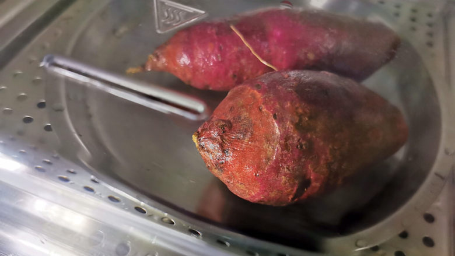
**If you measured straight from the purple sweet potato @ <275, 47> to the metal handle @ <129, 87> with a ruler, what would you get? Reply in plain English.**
Looks like 9.6 cm.

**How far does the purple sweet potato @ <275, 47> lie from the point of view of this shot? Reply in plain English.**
Looks like 22.2 cm.

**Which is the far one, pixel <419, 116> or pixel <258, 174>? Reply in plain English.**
It's pixel <419, 116>.

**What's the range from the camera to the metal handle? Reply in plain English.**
The camera is 23.4 cm from the metal handle.

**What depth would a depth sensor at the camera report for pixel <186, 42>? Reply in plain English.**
22.6 cm.

